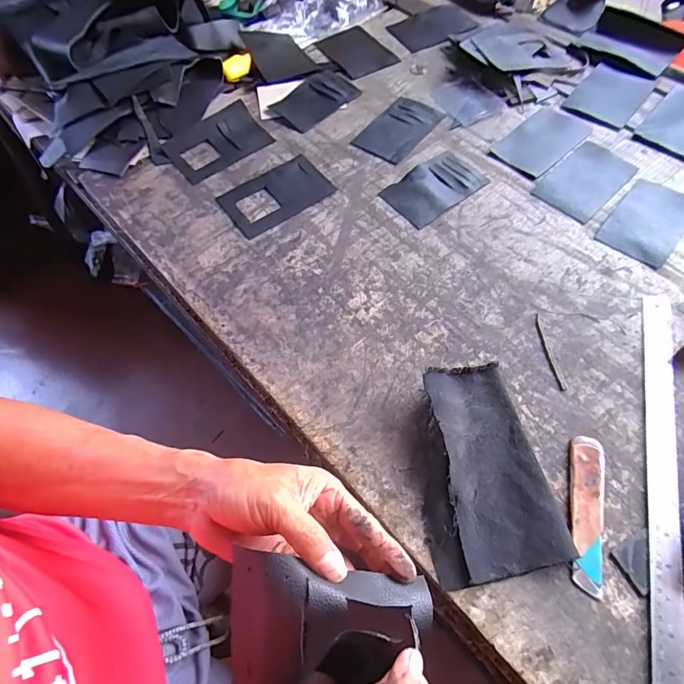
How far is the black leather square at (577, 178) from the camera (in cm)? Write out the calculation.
Endpoints: (555, 209), (612, 152)
Physical span ~ 10.4 cm
Span in the image = sqrt((612 - 555)**2 + (209 - 152)**2) = 81 px
Focal length ~ 420 px
Depth = focal length * physical span / span in the image = 420 * 10.4 / 81 = 53.9 cm
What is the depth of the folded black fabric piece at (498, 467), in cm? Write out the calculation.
Endpoints: (459, 367), (509, 579)
Physical span ~ 19.2 cm
Span in the image = sqrt((509 - 459)**2 + (579 - 367)**2) = 218 px
Depth = focal length * physical span / span in the image = 420 * 19.2 / 218 = 37.0 cm
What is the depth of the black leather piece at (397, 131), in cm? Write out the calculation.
Endpoints: (424, 103), (374, 156)
Physical span ~ 10.3 cm
Span in the image = sqrt((424 - 374)**2 + (156 - 103)**2) = 73 px
Depth = focal length * physical span / span in the image = 420 * 10.3 / 73 = 59.3 cm
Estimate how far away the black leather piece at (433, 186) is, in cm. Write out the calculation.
Endpoints: (397, 212), (466, 164)
Physical span ~ 10.8 cm
Span in the image = sqrt((466 - 397)**2 + (212 - 164)**2) = 84 px
Depth = focal length * physical span / span in the image = 420 * 10.8 / 84 = 54.0 cm
